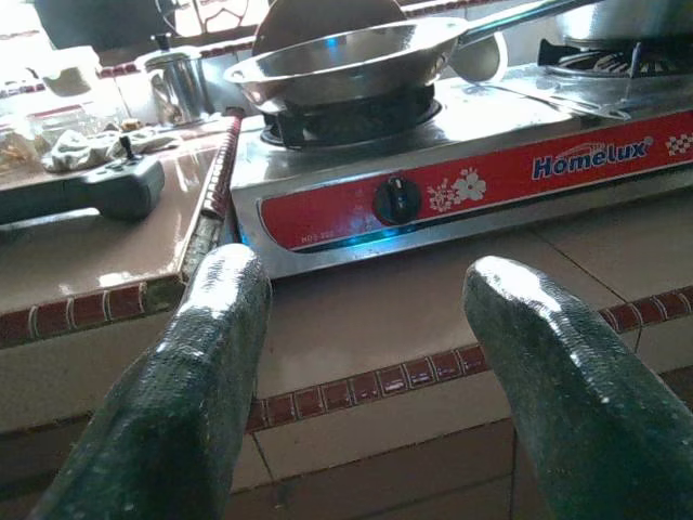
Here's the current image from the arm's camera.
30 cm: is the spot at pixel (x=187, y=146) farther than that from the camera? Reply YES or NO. YES
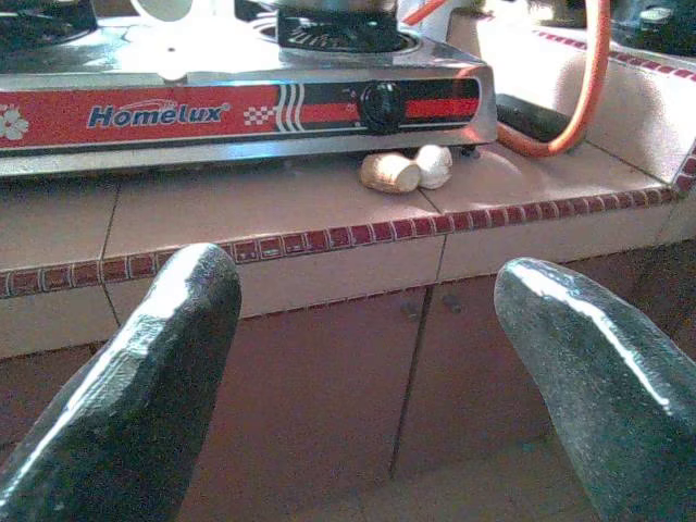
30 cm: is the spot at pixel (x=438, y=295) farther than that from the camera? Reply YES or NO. YES
